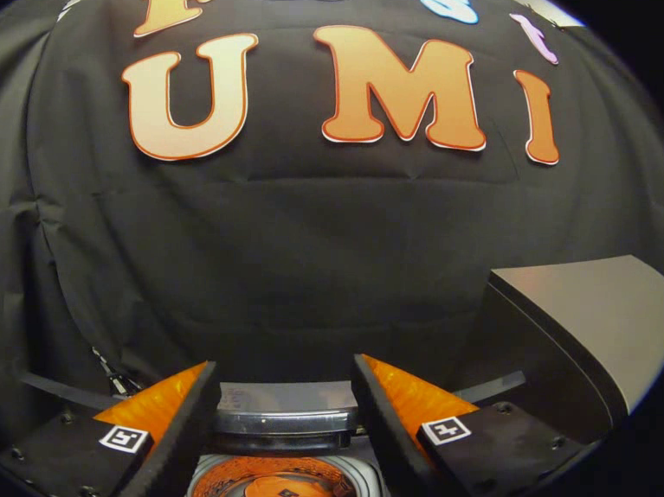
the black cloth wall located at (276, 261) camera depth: 47.0 centimetres
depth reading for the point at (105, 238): 41.9 centimetres
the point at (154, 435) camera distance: 6.1 centimetres
